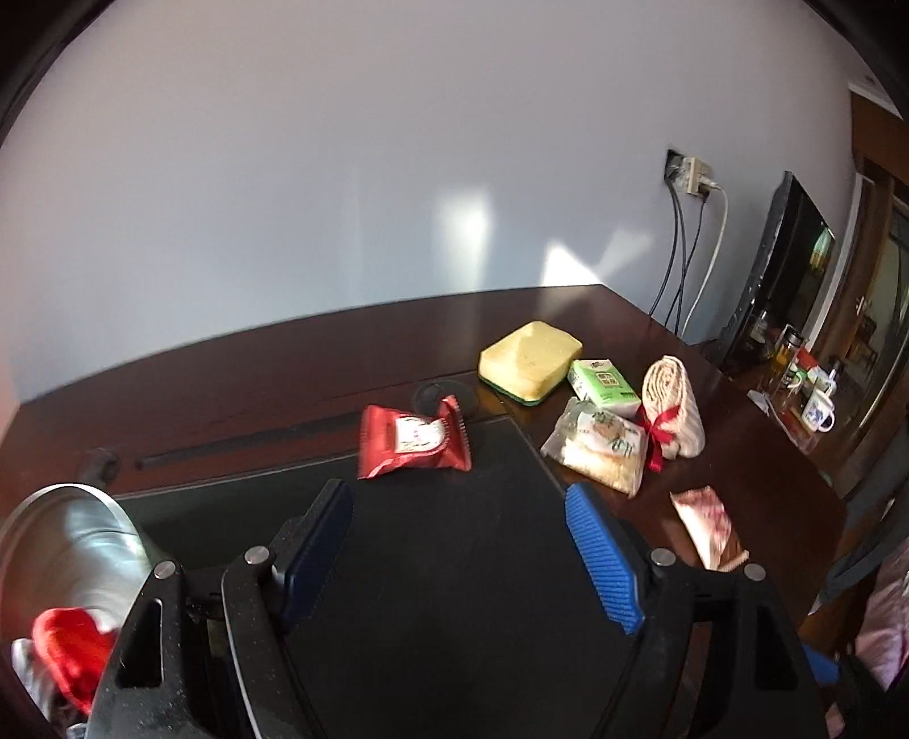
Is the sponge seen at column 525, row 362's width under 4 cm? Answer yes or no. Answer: no
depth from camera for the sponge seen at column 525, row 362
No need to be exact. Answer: The distance from the camera to the sponge seen at column 525, row 362 is 32 cm.
